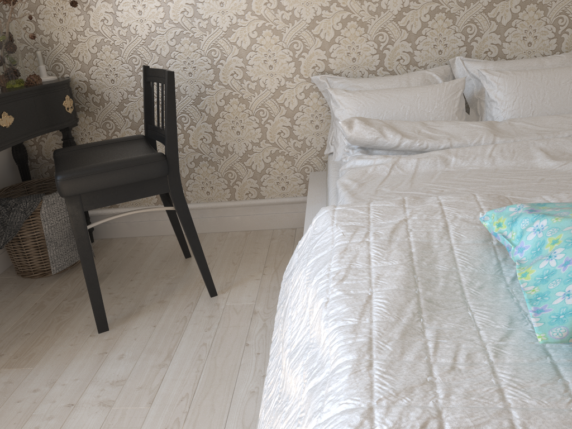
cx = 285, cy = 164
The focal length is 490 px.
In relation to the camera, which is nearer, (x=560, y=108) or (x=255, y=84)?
(x=560, y=108)

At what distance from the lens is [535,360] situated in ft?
2.22

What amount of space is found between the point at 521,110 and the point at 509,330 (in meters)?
1.29

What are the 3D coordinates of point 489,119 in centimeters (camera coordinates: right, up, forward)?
(79, 17, 190)

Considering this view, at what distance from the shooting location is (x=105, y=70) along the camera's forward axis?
7.47 feet

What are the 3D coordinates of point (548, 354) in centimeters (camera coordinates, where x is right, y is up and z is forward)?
(36, -26, 68)

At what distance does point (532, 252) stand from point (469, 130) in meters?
0.97

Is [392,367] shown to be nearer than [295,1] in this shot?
Yes

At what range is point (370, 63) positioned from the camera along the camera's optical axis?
7.13ft

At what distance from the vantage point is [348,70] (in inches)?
86.3

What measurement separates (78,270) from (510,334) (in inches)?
76.7

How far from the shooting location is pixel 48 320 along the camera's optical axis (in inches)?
71.8

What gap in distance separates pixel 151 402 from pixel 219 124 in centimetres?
127

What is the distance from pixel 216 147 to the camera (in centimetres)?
234

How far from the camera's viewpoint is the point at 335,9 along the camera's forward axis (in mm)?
2118

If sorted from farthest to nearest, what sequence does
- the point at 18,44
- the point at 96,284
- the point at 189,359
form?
the point at 18,44 → the point at 96,284 → the point at 189,359

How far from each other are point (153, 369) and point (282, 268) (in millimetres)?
689

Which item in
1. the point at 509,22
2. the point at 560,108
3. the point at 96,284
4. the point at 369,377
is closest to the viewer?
the point at 369,377

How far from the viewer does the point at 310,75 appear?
2.21 m

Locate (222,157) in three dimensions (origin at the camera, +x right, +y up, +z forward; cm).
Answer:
(-30, 3, 236)

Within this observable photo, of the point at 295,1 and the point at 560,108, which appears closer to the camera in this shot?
the point at 560,108

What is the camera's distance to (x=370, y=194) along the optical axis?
142 cm

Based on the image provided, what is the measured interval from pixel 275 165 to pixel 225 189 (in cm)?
28
